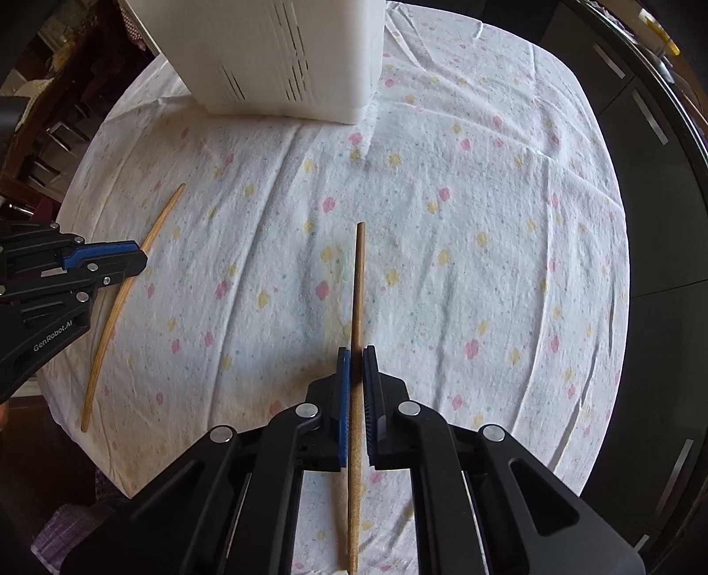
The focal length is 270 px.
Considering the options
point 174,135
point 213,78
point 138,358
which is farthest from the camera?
point 174,135

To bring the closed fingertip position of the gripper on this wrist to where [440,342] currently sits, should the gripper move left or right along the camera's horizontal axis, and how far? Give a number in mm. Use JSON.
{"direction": "right", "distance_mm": 46}

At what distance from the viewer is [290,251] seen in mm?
148

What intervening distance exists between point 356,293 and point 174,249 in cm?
12.5

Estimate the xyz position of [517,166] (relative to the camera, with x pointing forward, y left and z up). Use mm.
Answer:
(150, -115, 88)

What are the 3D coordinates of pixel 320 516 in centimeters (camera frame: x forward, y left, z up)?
(12.5, 1.9, -13.8)

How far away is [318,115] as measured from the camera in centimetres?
15.5

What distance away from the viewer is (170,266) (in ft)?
0.496

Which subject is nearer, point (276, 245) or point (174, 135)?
point (276, 245)

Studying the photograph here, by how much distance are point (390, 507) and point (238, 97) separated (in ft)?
0.935

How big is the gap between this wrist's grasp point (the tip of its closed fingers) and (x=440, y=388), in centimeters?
4.9

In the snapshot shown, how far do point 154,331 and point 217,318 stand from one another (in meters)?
0.054

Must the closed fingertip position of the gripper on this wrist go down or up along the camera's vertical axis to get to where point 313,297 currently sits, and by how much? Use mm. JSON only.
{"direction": "up", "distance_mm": 34}

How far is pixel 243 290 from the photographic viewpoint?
0.145m

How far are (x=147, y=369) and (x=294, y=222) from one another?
0.141 metres

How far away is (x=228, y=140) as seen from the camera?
0.162 meters

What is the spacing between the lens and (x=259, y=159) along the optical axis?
0.517ft

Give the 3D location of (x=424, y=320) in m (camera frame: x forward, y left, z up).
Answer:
(0.140, -0.038, -0.015)

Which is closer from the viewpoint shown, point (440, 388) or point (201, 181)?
point (440, 388)

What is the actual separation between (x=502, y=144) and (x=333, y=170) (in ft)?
0.402

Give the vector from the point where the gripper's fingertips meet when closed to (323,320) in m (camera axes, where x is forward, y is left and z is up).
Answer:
(0.013, 0.016, 0.022)

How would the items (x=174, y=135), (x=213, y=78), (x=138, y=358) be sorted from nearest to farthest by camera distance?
(x=213, y=78)
(x=138, y=358)
(x=174, y=135)

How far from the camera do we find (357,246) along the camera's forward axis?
0.475 feet

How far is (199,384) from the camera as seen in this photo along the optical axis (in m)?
0.140

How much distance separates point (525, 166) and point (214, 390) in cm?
25.0

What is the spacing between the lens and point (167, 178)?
162mm

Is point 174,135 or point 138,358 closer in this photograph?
point 138,358
